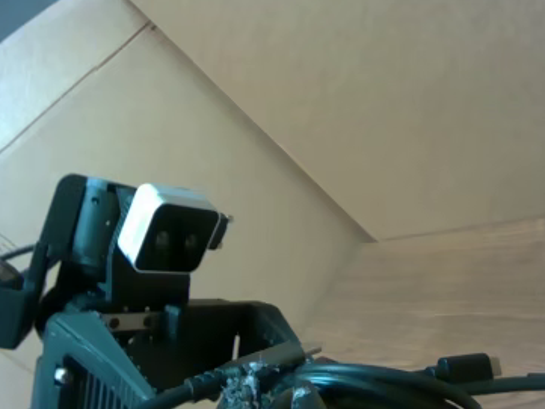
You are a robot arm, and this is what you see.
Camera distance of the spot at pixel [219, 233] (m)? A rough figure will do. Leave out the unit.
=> 0.28
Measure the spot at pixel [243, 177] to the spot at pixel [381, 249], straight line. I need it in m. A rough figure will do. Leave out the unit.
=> 0.33
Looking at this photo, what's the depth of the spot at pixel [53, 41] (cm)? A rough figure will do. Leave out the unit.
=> 98
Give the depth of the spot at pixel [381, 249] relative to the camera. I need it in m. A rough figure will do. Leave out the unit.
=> 1.02
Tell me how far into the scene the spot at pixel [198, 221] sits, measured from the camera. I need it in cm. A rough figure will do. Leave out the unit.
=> 27
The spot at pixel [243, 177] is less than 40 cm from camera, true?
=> no
